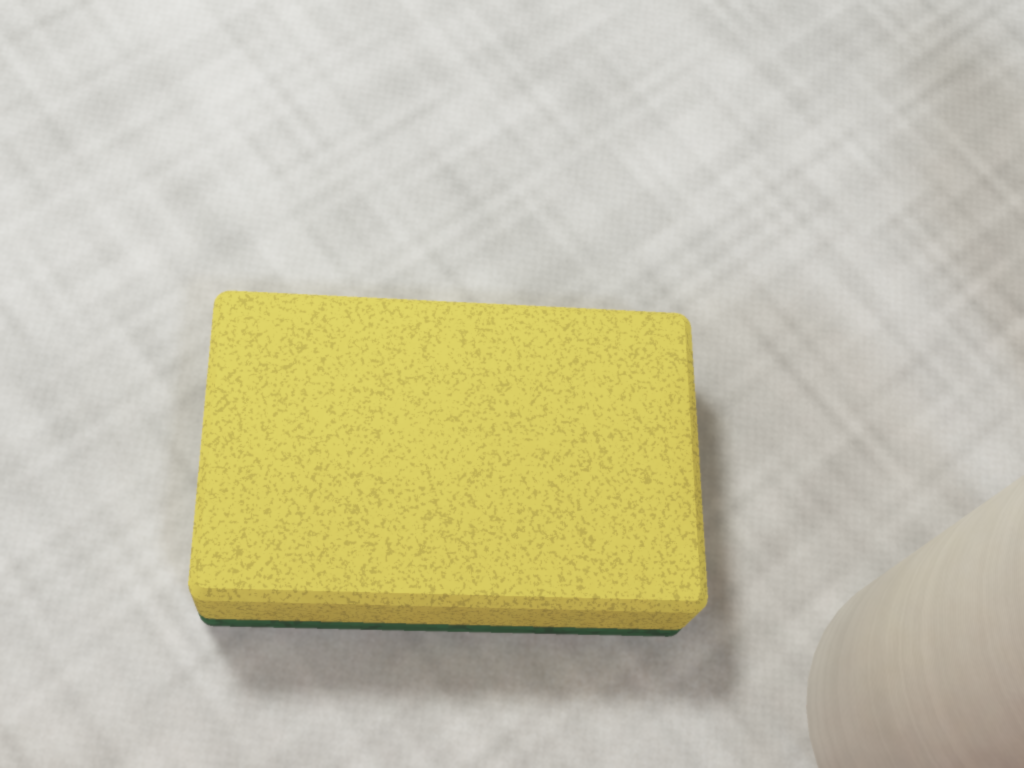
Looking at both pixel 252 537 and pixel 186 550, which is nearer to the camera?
pixel 252 537

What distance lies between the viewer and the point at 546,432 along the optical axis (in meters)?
0.283

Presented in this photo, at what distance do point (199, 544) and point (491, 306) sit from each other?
0.080m

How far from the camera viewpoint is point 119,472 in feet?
0.967

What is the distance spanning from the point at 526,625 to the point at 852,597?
0.245 ft

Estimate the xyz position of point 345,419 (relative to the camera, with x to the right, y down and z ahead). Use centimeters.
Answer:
(-3.4, 0.7, 27.9)

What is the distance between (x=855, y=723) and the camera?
0.870 ft

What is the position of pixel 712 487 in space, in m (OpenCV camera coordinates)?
(0.046, 0.024, 0.310)

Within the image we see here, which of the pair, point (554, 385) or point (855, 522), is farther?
point (855, 522)

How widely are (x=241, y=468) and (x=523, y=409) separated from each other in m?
0.059

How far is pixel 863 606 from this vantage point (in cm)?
27.7

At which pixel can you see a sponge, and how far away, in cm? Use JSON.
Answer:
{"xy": [447, 468], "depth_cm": 27.7}

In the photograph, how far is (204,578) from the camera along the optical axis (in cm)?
26.3

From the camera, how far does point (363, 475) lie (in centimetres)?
27.5

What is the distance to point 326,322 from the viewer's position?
0.287m

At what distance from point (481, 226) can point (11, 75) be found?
0.120 m

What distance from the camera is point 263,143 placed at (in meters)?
0.331

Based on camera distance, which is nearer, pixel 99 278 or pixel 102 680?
pixel 102 680
